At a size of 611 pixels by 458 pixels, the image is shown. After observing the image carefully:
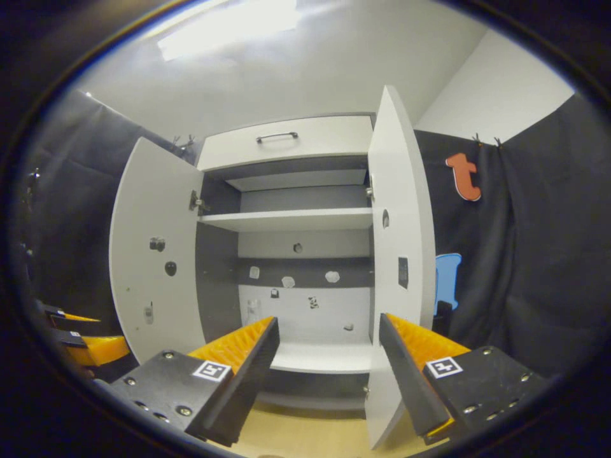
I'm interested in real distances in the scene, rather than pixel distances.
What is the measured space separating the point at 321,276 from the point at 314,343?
281mm

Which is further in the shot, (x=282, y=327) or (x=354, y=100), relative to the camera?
(x=354, y=100)

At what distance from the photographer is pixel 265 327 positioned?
13.1 cm

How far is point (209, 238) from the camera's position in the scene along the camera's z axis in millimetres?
571

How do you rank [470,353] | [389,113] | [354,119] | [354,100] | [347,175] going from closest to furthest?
1. [470,353]
2. [389,113]
3. [354,119]
4. [347,175]
5. [354,100]

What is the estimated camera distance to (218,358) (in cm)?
8.3

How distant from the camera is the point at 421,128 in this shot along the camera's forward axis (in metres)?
1.925

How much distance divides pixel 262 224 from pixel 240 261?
0.253m

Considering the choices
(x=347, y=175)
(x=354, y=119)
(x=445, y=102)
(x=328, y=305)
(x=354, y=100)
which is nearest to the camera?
(x=354, y=119)

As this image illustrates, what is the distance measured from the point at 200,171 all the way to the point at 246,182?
182 mm

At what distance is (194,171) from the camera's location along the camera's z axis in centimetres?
48.7

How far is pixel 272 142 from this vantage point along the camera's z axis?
1.662 ft

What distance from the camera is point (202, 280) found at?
52.2 cm

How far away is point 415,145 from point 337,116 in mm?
405

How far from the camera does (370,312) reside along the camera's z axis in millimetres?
614

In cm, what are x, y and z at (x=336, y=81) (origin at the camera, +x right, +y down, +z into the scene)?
(25.6, -169.8, 154.3)

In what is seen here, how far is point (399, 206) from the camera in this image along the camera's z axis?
9.39 inches

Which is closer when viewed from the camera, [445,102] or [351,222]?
[351,222]

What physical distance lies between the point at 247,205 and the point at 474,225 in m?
0.985

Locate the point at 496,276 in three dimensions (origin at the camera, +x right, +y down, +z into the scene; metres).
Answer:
(0.892, 0.251, 0.620)

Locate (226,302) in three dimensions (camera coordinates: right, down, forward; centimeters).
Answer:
(-28.2, 28.5, 63.3)

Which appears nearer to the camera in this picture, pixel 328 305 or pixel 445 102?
pixel 328 305

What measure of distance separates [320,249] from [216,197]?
1.316 feet
